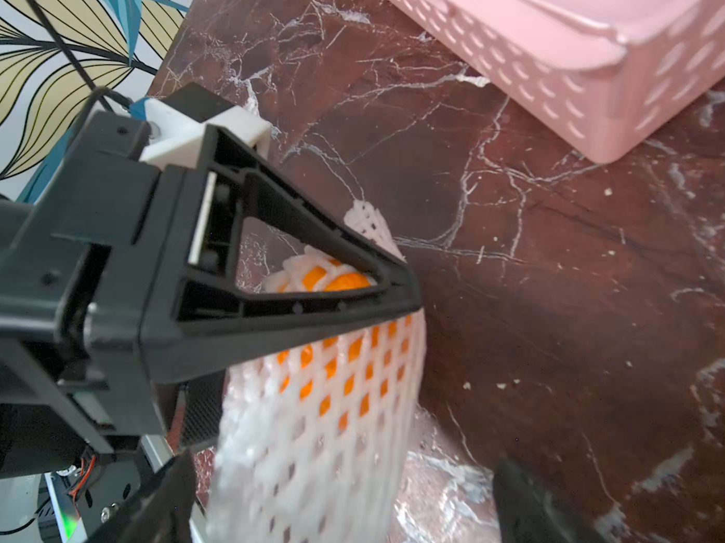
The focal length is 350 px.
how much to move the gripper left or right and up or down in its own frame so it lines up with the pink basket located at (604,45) Right 69 millimeters, up 97 millimeters
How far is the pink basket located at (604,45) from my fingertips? Approximately 127 millimeters
